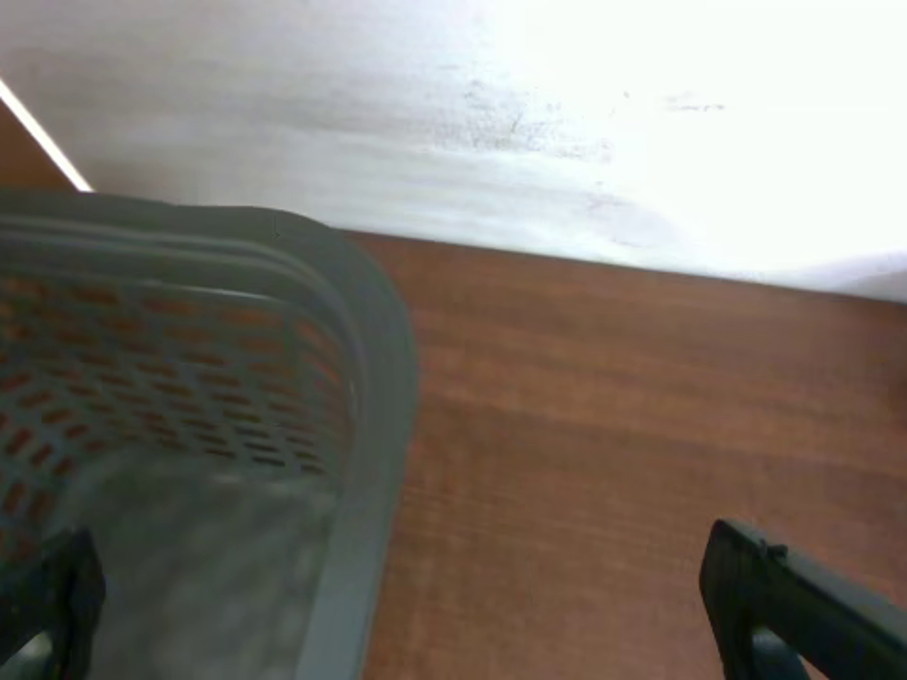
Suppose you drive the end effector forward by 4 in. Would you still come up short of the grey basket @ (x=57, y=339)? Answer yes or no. yes
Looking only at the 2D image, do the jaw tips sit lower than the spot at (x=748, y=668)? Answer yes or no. no
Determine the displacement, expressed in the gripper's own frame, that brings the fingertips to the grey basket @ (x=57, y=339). 180 mm left, 65 mm down, 213 mm forward
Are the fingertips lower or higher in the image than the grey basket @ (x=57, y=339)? lower
